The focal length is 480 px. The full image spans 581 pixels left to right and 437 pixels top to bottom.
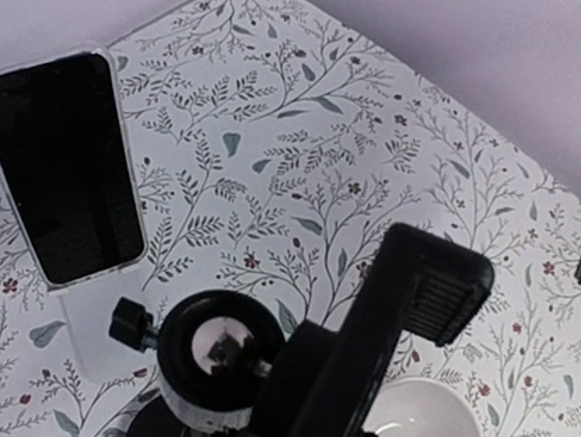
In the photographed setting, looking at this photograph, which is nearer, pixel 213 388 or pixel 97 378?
pixel 213 388

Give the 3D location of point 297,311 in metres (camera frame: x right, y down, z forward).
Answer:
(0.006, 0.080, 0.407)

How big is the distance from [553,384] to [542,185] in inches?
10.27

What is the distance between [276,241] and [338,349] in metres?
0.36

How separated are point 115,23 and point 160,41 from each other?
60 millimetres

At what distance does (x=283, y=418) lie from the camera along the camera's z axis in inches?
3.28

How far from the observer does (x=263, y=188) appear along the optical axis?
462 mm

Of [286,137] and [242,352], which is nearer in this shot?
[242,352]

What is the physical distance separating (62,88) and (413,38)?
541mm

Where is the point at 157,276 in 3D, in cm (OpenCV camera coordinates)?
(-11.3, 4.9, 39.3)

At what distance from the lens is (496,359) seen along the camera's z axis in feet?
1.39

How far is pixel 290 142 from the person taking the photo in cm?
49.7

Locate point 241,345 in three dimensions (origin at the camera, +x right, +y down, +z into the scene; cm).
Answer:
(-1.0, 2.6, 9.7)

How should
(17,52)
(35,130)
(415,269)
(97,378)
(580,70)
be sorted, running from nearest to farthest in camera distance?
1. (415,269)
2. (35,130)
3. (97,378)
4. (17,52)
5. (580,70)

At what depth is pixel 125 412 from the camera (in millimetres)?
332

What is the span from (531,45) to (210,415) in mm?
604

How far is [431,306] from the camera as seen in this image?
0.305ft

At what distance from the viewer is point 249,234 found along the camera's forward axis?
434 millimetres

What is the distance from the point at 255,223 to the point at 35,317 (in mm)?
213

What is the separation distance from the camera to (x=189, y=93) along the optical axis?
0.50 metres

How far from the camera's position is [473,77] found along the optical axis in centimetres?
61.3

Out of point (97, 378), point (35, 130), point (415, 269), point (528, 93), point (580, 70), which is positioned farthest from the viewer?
point (528, 93)

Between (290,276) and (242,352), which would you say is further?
(290,276)
